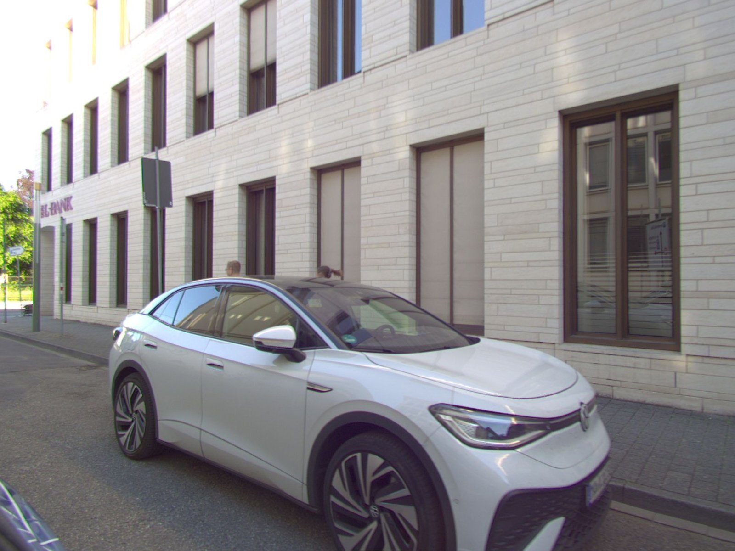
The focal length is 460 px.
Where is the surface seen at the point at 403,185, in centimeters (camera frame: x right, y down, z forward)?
(60, -144, 755)

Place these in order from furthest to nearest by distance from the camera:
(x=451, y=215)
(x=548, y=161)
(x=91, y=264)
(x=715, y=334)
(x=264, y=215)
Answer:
(x=91, y=264) > (x=264, y=215) > (x=451, y=215) > (x=548, y=161) > (x=715, y=334)

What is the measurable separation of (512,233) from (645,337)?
2.08m

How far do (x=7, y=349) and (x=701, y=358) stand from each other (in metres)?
14.0

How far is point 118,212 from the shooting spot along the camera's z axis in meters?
15.0

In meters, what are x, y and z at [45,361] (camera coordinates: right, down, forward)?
(-6.60, 1.71, 9.53)

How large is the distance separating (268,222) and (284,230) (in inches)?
40.4

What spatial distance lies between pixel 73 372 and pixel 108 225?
327 inches

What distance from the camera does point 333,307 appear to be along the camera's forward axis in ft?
10.1

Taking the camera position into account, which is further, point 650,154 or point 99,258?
point 99,258

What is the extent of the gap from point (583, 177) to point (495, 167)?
3.90 feet

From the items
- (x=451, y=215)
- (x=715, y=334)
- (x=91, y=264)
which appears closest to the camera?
(x=715, y=334)

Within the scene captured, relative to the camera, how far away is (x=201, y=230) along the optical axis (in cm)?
1233

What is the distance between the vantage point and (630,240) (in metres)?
5.74

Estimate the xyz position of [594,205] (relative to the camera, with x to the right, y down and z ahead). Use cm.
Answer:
(313, -95, 626)

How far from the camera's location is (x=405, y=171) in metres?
7.54

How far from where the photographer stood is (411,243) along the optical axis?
753cm

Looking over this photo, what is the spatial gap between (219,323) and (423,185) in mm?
4377

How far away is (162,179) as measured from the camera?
908 centimetres

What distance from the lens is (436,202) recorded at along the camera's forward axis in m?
7.50

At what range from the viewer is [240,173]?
10.6 metres

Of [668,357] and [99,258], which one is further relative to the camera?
[99,258]

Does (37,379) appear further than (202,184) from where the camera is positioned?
No
